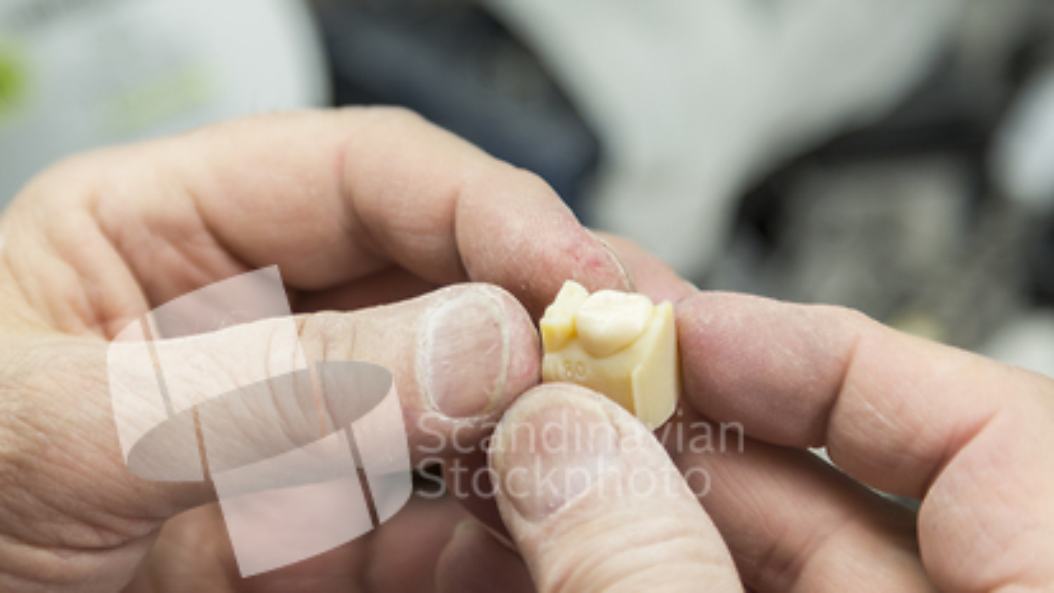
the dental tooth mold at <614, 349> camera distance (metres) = 0.17
